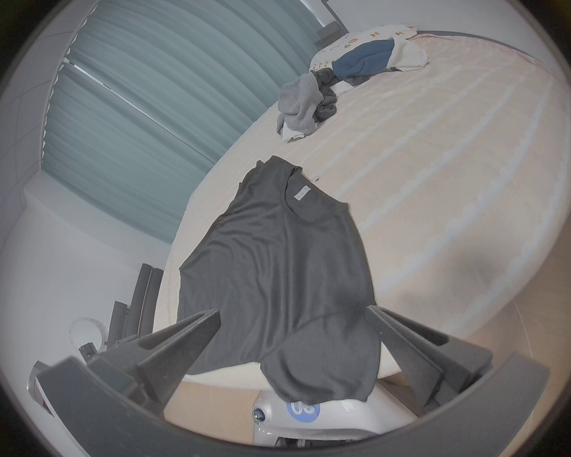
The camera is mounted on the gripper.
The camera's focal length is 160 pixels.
the spot at pixel x=187, y=322 distance from viewpoint = 7 cm
the spot at pixel x=215, y=139 or the spot at pixel x=284, y=165 in front = the spot at pixel x=284, y=165
depth of the spot at pixel x=378, y=96 = 28 cm
closer to viewer the spot at pixel x=163, y=121 vs the spot at pixel x=151, y=237 = the spot at pixel x=163, y=121
the spot at pixel x=148, y=269 z distance from camera = 181 cm
measured distance the spot at pixel x=284, y=165 to the spot at pixel x=187, y=322 = 37 cm
Euclidean the spot at pixel x=163, y=121–the spot at pixel x=378, y=96 = 176 cm
